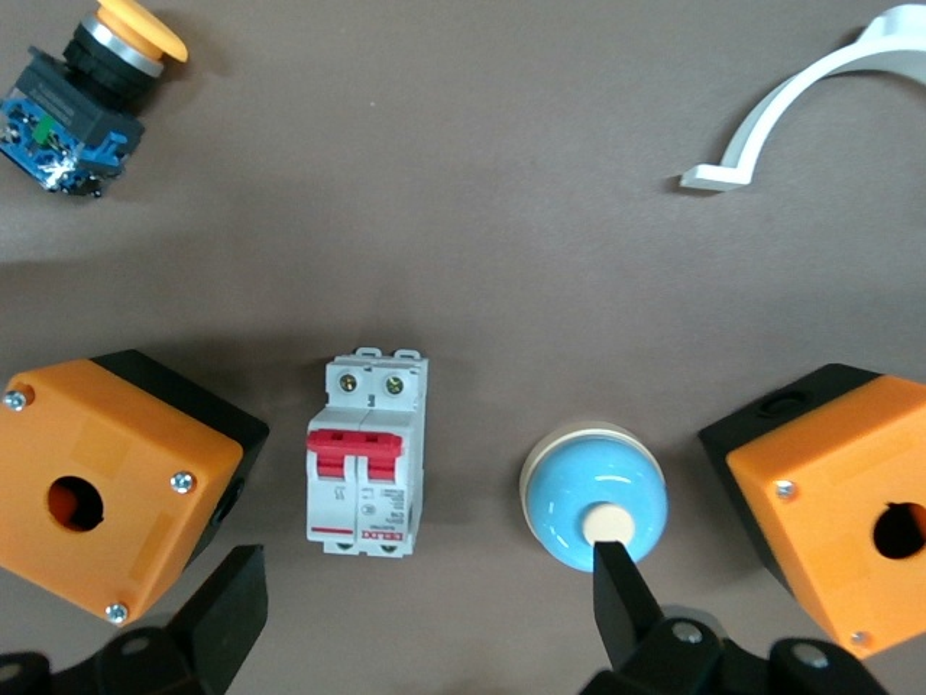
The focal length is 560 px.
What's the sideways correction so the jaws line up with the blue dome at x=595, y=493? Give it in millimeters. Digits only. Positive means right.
62
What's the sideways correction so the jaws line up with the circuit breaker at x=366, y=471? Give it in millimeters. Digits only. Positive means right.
-23
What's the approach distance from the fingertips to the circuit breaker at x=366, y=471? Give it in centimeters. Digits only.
3.1
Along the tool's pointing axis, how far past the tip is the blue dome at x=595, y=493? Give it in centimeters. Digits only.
5.7
